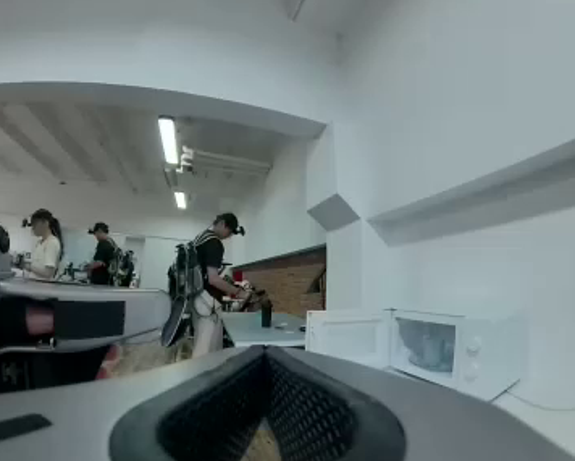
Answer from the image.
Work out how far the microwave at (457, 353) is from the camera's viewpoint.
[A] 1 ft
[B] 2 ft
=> B
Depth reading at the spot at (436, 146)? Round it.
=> 3 ft.
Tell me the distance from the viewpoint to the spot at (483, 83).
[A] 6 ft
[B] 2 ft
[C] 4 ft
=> B
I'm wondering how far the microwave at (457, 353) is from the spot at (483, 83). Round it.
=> 3 ft.
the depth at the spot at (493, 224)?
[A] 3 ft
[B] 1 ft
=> A
